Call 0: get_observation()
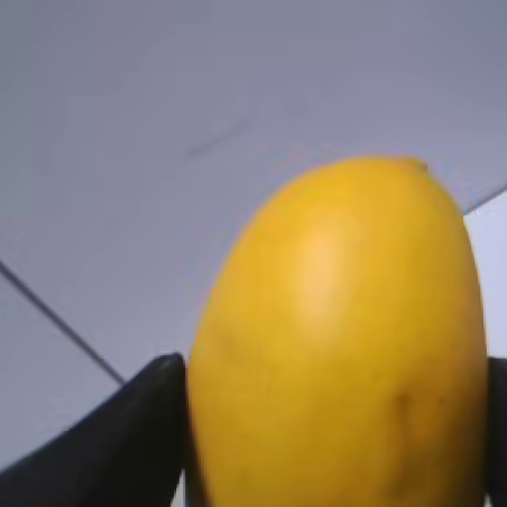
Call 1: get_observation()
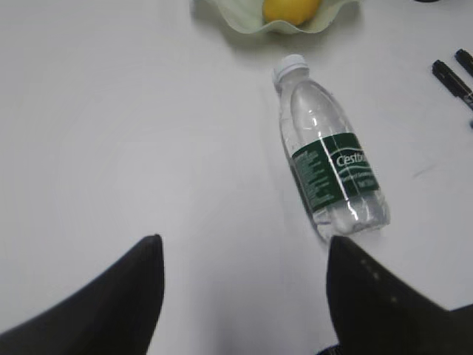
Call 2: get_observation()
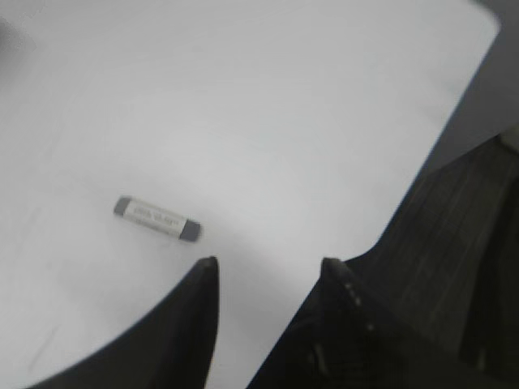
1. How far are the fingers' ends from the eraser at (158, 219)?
0.194 m.
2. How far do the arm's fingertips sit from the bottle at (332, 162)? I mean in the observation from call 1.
0.197 m.
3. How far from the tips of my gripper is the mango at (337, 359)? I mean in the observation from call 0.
0.040 m.
